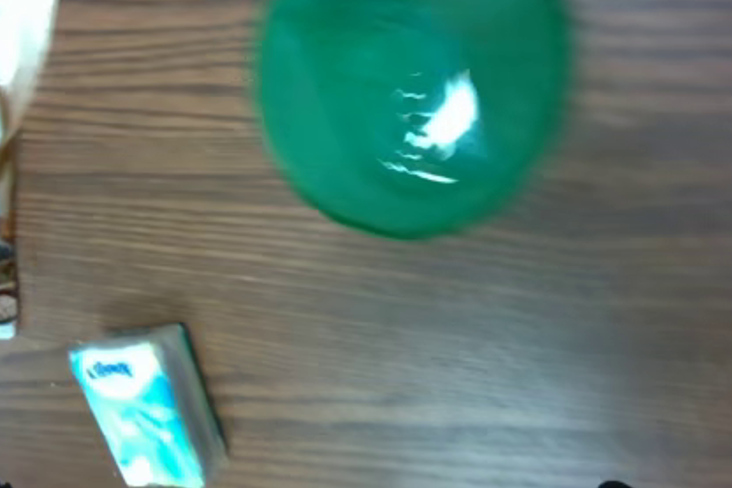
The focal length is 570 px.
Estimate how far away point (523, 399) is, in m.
0.217
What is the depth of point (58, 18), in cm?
22.9
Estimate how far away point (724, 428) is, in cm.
19.4
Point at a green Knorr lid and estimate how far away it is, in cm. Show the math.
Location: (414, 71)
Edges: (263, 111), (560, 111)
Span in the image = 560 - 263 = 297 px
Physical span ≈ 6.0 cm
Depth = focal length × physical span / span in the image = 570 × 6.0 / 297 = 11.5 cm
